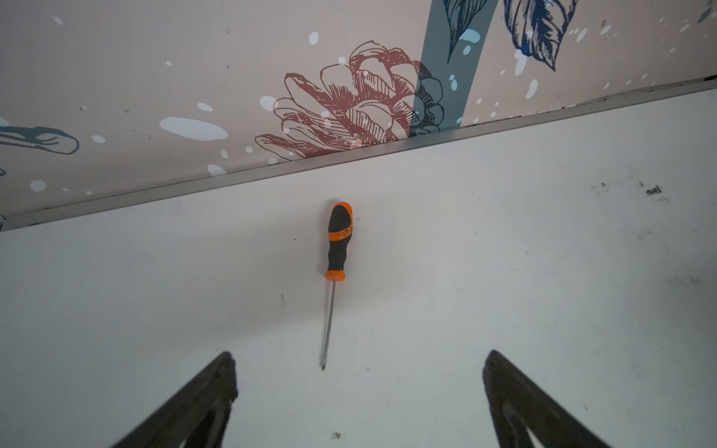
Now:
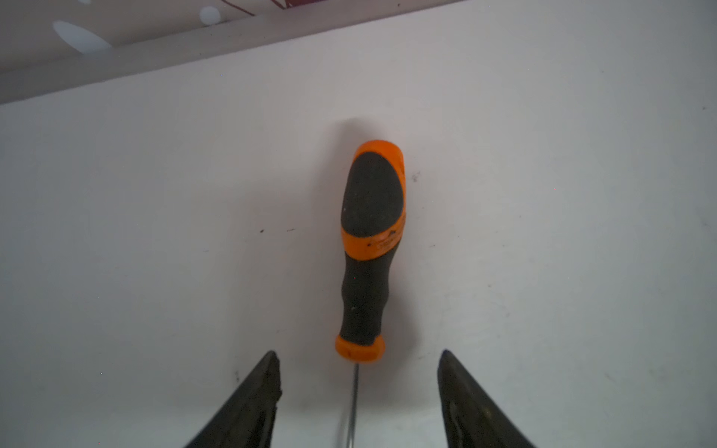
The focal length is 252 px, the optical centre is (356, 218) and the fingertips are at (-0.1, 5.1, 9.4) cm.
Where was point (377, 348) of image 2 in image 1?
[343, 274]
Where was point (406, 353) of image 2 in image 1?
[355, 284]
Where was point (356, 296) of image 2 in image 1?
[332, 253]
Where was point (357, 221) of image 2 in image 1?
[333, 227]
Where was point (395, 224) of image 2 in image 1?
[348, 227]
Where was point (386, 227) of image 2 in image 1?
[344, 228]
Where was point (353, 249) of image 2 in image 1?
[331, 237]
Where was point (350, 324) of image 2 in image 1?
[330, 264]
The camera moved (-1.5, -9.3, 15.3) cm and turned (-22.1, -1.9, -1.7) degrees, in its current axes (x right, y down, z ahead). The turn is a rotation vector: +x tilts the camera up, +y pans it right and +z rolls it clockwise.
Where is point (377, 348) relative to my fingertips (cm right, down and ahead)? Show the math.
Same point in image 1: (343, 274)
Lens distortion: small
With the camera's turn undone = (343, 274) rotated by (22.1, 1.9, 1.7) degrees = (351, 175)
Shift in y = 175 - 348 = -173 px
Pixels from centre = 175 - 218 = -43 px
Depth = (focal length * move down - pixels from centre * move ahead) / shift = (252 * (-9.3) - (-43) * 15.3) / (-173) = (-2343.6 - (-657.9)) / (-173) = -1685.7 / (-173) = 9.7 cm
Right of the camera ≈ 0.8 cm
Down from the camera ≈ 4.7 cm
From the fingertips = (right, down, depth) - fingertips = (0.8, 4.7, 9.7) - (-0.1, 5.1, 9.4) = (0.9, -0.4, 0.3) cm
Would the fingertips close on that exact spot? yes
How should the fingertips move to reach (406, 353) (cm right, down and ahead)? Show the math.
Same point in image 1: (355, 284)
Lens distortion: small
With the camera's turn undone = (355, 284) rotated by (22.1, 1.9, 1.7) degrees = (363, 185)
Shift in y = 185 - 353 = -168 px
Pixels from centre = 185 - 218 = -33 px
Depth = (focal length * move down - pixels from centre * move ahead) / shift = (252 * (-9.3) - (-33) * 15.3) / (-168) = (-2343.6 - (-504.9)) / (-168) = -1838.7 / (-168) = 10.9 cm
Right of the camera ≈ 2.2 cm
Down from the camera ≈ 5.5 cm
From the fingertips = (right, down, depth) - fingertips = (2.2, 5.5, 10.9) - (-0.1, 5.1, 9.4) = (2.3, 0.4, 1.5) cm
Would the fingertips close on that exact spot? maybe
